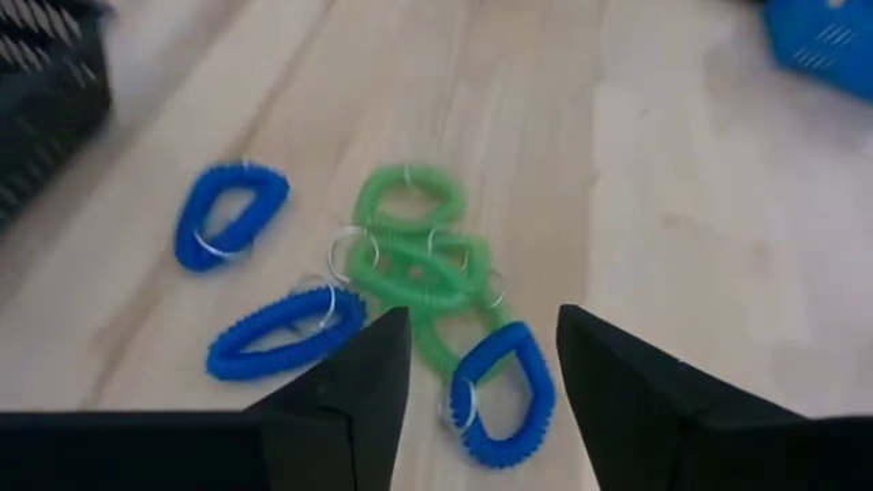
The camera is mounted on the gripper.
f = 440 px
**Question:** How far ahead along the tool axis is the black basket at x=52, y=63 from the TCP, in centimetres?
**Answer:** 8.8 cm

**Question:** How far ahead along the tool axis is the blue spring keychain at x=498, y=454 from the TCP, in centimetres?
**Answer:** 3.8 cm

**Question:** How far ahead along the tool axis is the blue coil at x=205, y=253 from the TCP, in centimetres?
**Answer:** 7.8 cm

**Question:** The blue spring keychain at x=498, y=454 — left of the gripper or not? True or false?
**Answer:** false

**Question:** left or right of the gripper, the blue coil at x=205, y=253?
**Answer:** left

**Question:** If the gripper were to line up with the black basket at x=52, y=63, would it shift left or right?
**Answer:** left

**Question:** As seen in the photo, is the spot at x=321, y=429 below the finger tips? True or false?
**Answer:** true

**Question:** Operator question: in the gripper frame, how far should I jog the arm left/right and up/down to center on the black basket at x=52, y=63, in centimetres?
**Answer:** 16.1 cm left / 6.3 cm up

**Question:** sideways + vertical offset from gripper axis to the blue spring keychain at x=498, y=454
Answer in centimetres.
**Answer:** 1.3 cm right / 8.1 cm down

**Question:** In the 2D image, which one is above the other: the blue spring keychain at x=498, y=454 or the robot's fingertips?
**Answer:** the robot's fingertips

